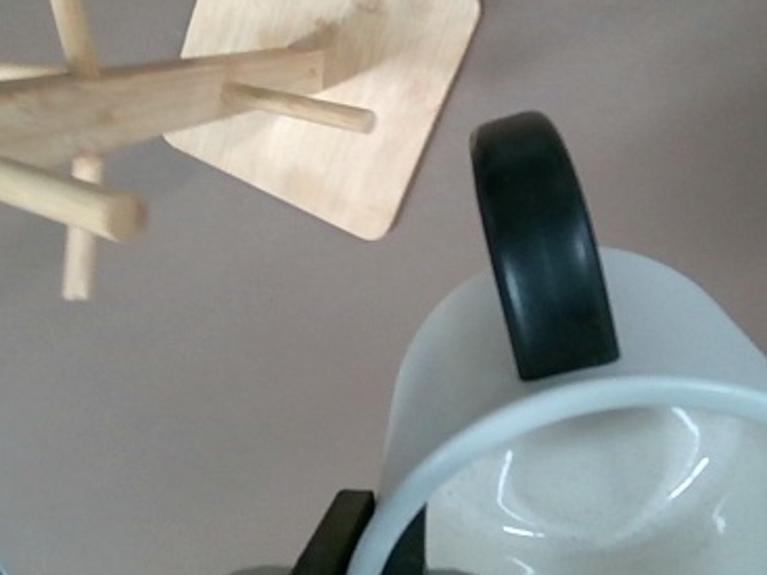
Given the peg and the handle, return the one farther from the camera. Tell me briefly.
the peg
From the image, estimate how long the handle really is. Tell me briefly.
Best guess, 4.1 cm.
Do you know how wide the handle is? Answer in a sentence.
That'd be about 1.6 cm.
